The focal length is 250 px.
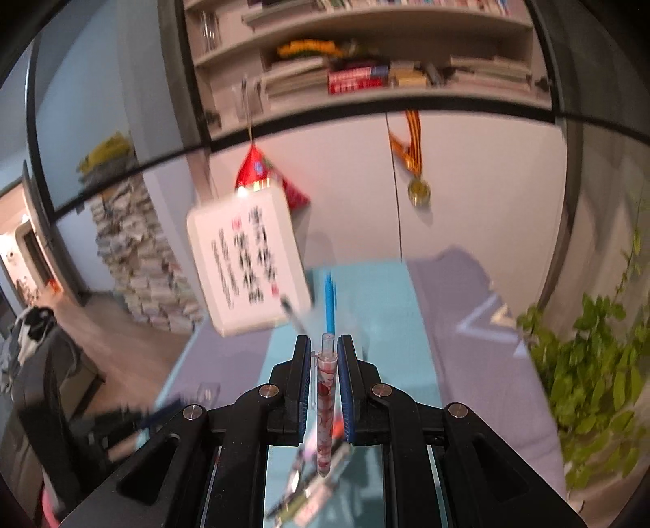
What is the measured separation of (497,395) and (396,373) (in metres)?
0.146

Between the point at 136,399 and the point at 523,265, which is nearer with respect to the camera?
the point at 523,265

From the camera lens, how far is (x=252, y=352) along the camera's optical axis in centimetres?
39.1

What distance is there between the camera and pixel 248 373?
1.169 feet

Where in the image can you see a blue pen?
(329, 304)

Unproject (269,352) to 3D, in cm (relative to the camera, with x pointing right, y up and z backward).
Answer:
(-8.8, -12.2, -38.8)

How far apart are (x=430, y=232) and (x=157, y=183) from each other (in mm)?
854

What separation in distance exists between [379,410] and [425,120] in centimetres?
61.7

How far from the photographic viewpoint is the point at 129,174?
1.279 ft

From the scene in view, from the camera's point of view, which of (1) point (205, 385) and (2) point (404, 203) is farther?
(2) point (404, 203)

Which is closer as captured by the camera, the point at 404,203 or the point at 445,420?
the point at 445,420

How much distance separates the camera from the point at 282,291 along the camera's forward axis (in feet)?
1.415

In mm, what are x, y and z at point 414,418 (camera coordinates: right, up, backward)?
(28, -43, -63)

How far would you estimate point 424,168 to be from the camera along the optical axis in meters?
0.541

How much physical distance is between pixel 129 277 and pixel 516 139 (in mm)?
1833

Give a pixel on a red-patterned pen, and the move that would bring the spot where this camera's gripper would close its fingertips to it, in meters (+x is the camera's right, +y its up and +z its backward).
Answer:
[326, 400], offset (0.000, -0.021, 0.023)

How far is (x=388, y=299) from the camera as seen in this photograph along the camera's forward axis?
0.436 meters

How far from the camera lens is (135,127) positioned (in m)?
0.530

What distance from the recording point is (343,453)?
22.2 centimetres
